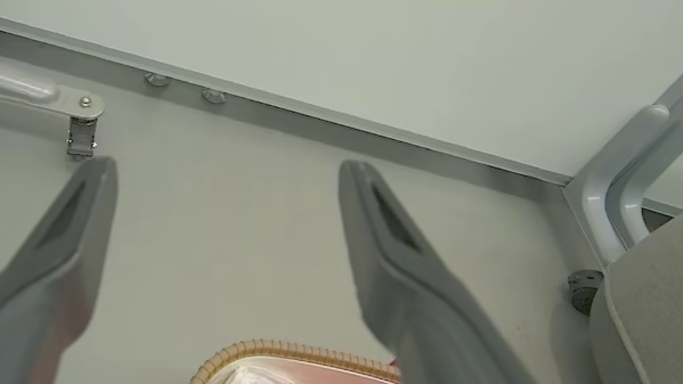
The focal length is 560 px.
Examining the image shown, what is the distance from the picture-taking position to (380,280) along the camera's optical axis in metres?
0.090

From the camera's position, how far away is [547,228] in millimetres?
966

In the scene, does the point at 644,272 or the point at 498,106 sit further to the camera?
the point at 498,106

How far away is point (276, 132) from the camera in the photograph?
84.8 cm

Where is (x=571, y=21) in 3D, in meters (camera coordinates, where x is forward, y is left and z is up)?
(0.739, -0.278, 0.212)

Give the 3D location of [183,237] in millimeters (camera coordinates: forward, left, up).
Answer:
(650, 186, -55)

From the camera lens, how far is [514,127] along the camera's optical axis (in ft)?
2.820

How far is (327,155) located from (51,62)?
0.438 m

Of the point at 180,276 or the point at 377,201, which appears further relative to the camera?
the point at 180,276

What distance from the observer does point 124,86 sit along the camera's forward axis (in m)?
0.773

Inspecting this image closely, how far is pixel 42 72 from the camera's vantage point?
2.361 feet

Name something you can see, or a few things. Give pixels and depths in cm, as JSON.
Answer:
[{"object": "basket", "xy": [278, 350], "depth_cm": 44.5}]

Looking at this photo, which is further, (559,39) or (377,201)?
(559,39)

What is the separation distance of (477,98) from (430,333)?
0.769 metres

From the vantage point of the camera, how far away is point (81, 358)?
0.512 m

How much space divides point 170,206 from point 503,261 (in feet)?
1.583

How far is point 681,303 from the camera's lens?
2.093ft

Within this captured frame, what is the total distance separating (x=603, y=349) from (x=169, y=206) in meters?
0.528
